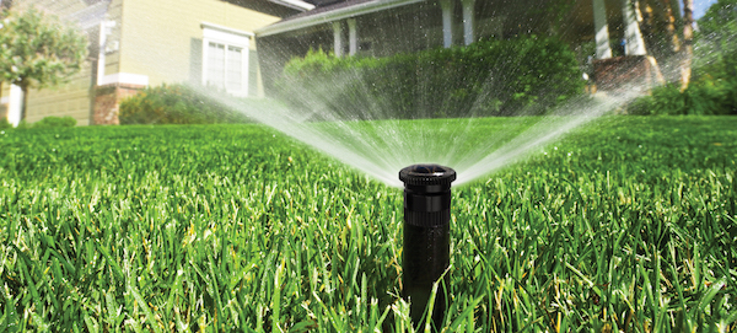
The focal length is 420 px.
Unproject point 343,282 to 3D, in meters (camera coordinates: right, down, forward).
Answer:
(-0.06, 0.27, 0.99)

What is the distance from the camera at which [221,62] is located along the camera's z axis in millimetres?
16047

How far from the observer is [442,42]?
9.59m

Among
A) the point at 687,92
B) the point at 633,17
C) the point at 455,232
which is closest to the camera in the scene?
the point at 455,232

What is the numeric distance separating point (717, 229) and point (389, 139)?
1.19m

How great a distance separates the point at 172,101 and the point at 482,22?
357 inches

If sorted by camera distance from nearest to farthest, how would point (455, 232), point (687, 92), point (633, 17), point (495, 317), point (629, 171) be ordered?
1. point (495, 317)
2. point (455, 232)
3. point (629, 171)
4. point (633, 17)
5. point (687, 92)

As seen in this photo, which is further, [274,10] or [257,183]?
[274,10]

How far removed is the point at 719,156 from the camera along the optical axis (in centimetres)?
323

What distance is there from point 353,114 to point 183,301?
6.23 ft

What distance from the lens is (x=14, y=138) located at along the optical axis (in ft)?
18.0

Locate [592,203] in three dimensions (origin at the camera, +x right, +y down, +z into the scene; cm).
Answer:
(90, 15, 170)

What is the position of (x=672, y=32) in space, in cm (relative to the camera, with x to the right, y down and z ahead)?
(385, -169, 535)

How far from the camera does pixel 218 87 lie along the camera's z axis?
15.0 meters

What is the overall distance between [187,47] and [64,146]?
12.8 m

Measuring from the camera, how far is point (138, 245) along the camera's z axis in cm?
120

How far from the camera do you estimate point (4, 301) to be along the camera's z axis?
0.91 metres

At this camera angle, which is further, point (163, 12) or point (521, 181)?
point (163, 12)

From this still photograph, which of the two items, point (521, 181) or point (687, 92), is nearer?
point (521, 181)

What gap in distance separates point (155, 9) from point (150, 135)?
995cm

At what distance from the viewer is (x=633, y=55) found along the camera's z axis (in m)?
7.25

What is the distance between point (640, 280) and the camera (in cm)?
102

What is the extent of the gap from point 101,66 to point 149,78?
4.98 feet
